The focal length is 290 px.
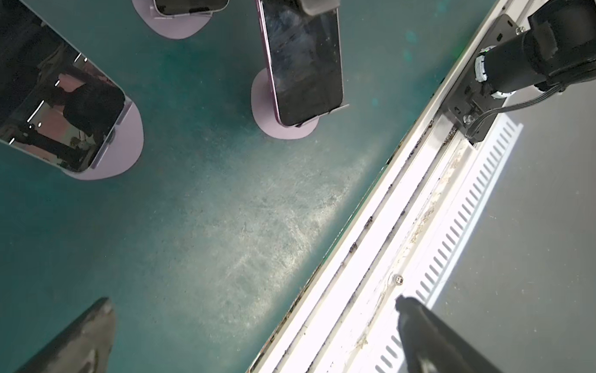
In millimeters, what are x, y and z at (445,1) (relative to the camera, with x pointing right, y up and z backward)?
(210, 252, -430)

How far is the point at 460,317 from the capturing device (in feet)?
1.283

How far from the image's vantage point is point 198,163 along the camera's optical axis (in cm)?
28.7

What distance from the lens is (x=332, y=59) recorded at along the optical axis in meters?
0.254

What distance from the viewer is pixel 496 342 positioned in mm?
407

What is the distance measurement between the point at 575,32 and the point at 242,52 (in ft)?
1.103

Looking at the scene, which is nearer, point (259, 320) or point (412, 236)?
point (259, 320)

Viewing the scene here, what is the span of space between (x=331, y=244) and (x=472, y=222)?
7.70 inches

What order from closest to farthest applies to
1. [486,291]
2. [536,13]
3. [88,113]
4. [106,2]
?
[88,113], [106,2], [536,13], [486,291]

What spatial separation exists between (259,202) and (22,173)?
0.220 metres

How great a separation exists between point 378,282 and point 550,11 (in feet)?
1.074

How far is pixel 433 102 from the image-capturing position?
0.407m

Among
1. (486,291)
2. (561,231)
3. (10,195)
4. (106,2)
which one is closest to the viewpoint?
(10,195)

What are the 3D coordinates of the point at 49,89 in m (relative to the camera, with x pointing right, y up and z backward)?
(-0.158, 0.057, -0.158)

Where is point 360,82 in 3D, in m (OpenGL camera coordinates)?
(0.075, 0.123, -0.367)

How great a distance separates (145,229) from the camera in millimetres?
265

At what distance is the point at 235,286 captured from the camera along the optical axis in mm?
296

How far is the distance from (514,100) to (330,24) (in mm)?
324

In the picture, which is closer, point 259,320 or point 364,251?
point 259,320

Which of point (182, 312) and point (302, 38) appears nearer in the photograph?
point (302, 38)

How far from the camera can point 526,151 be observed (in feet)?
1.500

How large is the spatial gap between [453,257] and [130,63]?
42.4 centimetres

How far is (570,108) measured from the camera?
499mm
